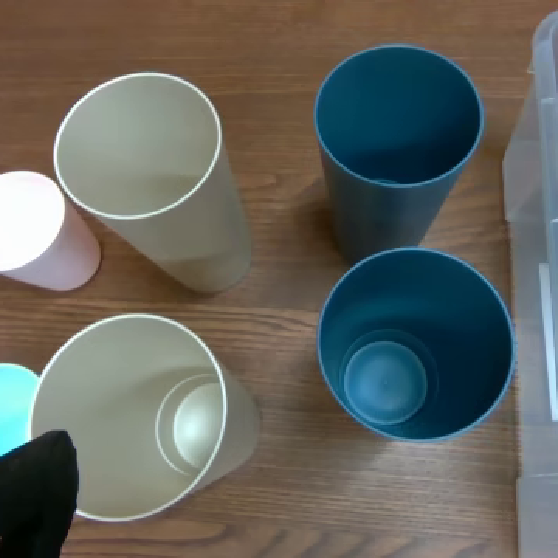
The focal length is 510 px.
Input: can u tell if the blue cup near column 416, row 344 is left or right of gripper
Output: Right
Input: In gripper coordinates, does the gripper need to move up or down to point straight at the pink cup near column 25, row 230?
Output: Down
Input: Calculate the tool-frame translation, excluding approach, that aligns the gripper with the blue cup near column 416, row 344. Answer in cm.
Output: Right: 6.5cm; down: 13.5cm
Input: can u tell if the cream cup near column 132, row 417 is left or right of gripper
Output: Left
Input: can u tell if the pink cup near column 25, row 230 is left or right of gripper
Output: Left
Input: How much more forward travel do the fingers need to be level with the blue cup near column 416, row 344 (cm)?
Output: 24.4cm
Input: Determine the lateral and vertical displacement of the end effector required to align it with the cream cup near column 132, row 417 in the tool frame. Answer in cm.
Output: Left: 12.8cm; down: 15.3cm
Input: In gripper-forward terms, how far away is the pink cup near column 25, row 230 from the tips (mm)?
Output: 273mm
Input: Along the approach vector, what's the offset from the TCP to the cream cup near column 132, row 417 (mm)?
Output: 185mm
